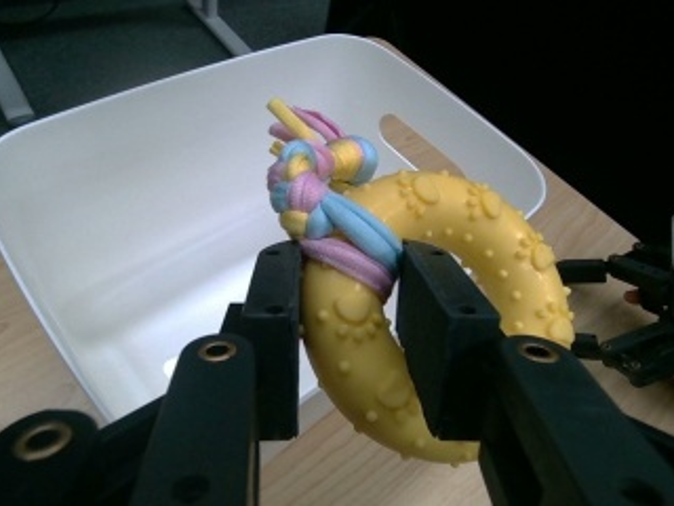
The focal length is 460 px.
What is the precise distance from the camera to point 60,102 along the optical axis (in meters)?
1.239

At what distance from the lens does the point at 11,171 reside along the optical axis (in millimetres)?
200

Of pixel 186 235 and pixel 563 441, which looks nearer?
pixel 563 441

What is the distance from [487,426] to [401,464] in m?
0.252

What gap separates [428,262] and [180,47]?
169.4 cm

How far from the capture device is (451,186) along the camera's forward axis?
0.349ft

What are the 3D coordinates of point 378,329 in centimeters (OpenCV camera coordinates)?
(0.8, 1.6, 9.5)

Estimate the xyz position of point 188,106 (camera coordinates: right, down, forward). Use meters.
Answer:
(-0.087, -0.086, 0.260)

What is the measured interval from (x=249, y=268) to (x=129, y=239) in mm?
92

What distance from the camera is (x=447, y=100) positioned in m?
0.294

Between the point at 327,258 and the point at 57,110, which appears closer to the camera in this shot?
the point at 327,258

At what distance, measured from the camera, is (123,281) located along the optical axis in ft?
1.012

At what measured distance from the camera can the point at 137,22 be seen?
1546 mm

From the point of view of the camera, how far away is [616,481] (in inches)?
1.96

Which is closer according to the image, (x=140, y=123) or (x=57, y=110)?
(x=140, y=123)

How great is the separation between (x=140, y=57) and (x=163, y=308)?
1.417 meters

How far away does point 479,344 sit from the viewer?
0.247 feet
